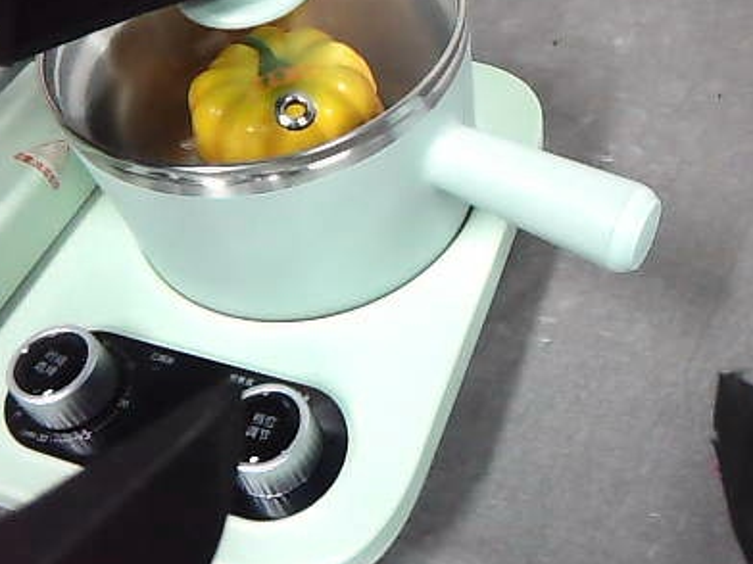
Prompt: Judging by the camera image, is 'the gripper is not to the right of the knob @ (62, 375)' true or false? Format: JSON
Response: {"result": "false"}

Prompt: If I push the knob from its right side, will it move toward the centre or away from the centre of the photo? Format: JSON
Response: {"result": "away from the centre"}

